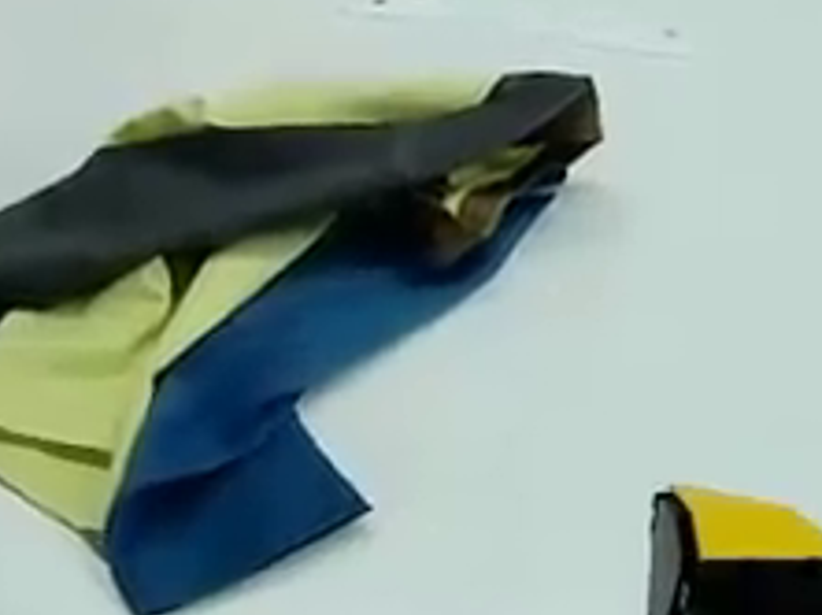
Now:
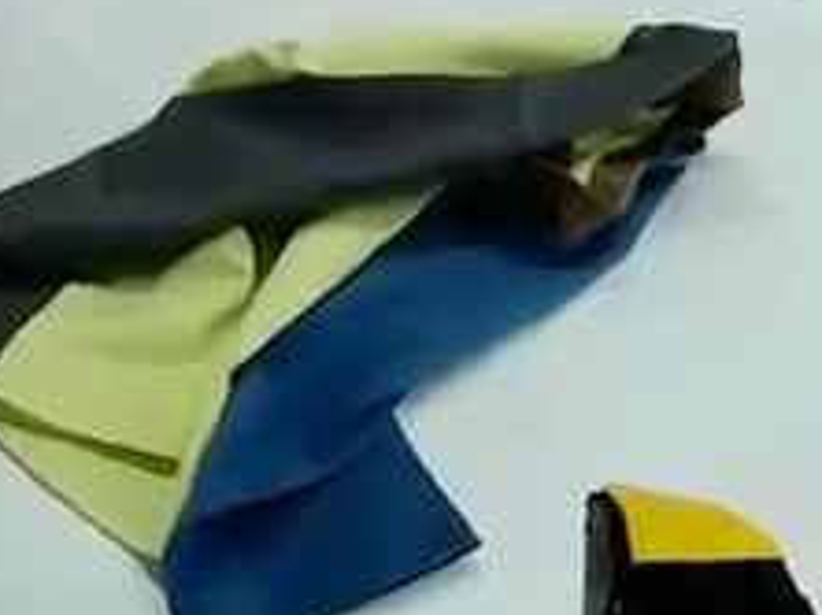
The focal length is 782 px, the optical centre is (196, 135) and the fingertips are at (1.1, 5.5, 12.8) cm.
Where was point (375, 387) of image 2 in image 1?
[277, 386]
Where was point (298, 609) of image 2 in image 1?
[219, 570]
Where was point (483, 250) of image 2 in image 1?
[368, 271]
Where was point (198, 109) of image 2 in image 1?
[119, 158]
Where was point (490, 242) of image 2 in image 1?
[375, 264]
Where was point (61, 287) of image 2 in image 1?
[4, 313]
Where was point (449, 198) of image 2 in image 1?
[340, 228]
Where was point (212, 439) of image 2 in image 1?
[140, 434]
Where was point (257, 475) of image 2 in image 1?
[178, 461]
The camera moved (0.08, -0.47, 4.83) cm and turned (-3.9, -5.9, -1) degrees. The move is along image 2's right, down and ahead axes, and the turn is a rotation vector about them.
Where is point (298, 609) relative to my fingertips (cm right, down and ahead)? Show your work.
Match in image 1: (219, 570)
Lens distortion: too large to triangulate
Depth ≈ 19.0 cm
Right of the camera ≈ 2.9 cm
Down from the camera ≈ 13.3 cm
From the fingertips = (right, down, depth) - fingertips = (2.9, 13.3, 19.0) - (1.1, 5.5, 12.8) = (1.8, 7.8, 6.2) cm
If I closed now, would that point be between the fingertips? no
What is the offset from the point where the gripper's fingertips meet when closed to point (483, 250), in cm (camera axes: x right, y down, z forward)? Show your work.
Match in image 1: (368, 271)
Lens distortion: too large to triangulate
Depth ≈ 28.2 cm
Right of the camera ≈ 10.9 cm
Down from the camera ≈ 4.4 cm
From the fingertips = (right, down, depth) - fingertips = (10.9, 4.4, 28.2) - (1.1, 5.5, 12.8) = (9.8, -1.1, 15.4) cm
If I closed now, would that point be between the fingertips? no
